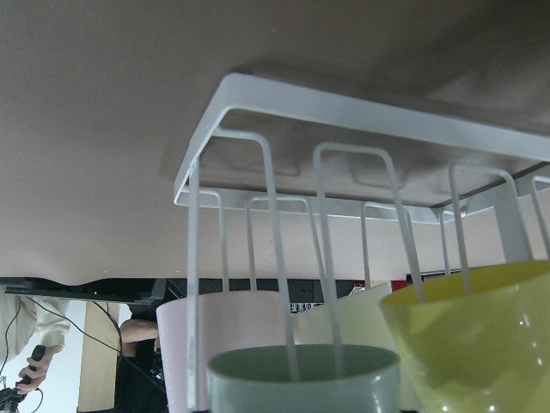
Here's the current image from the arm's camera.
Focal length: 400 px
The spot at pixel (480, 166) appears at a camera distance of 242 mm.
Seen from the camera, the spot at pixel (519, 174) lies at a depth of 267 mm.
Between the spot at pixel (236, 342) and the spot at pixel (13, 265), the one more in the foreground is the spot at pixel (236, 342).
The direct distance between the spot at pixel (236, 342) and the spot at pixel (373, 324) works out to 79 mm.
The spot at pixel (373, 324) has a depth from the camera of 224 mm.
